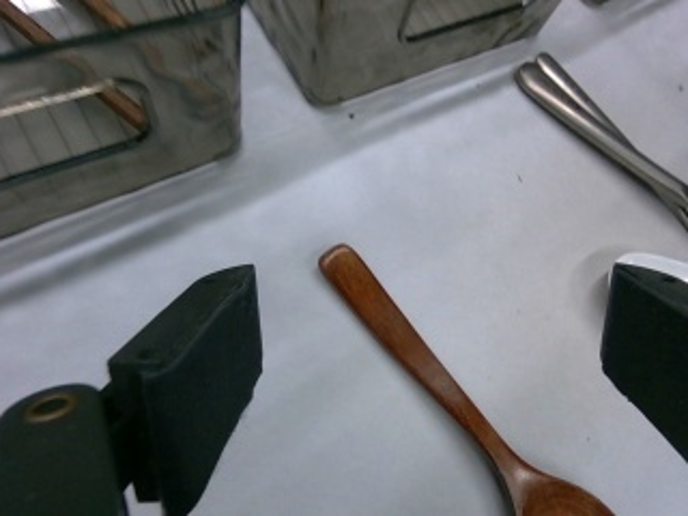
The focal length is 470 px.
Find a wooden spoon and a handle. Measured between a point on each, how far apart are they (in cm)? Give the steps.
Wooden spoon: pixel (542, 495), depth ~ 17.0 cm
Handle: pixel (342, 267), depth ~ 18.4 cm
Gap in the image plane ~ 11.2 cm
Depth gap = 18.4 - 17.0 = 1.4 cm
Total distance = sqrt(gap in the image plane**2 + depth gap**2) = sqrt(11.2**2 + 1.4**2) = 11.3 cm
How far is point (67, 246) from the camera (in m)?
0.165
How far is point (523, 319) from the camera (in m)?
0.205
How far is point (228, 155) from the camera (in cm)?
19.3
